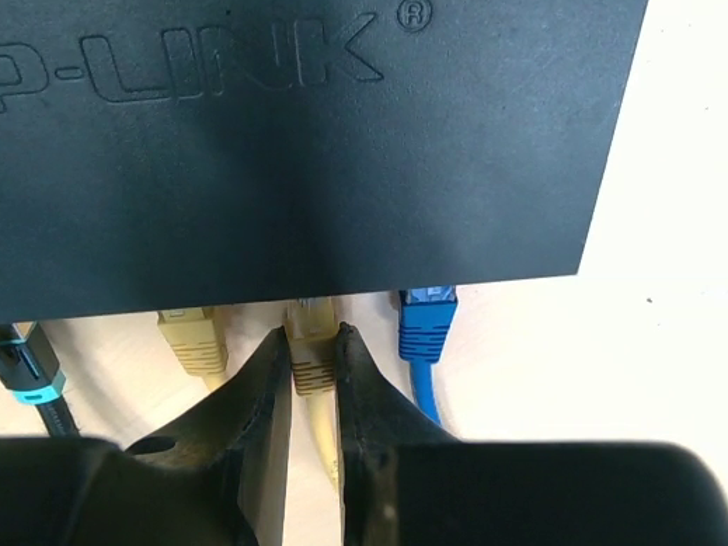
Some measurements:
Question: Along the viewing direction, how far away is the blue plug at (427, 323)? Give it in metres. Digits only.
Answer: 0.14

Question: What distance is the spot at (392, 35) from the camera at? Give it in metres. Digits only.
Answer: 0.08

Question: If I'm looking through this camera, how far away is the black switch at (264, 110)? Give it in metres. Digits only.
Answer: 0.09

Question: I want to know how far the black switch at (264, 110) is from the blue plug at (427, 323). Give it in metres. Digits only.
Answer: 0.07

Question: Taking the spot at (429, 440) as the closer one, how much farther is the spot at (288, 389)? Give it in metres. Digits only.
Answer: 0.04

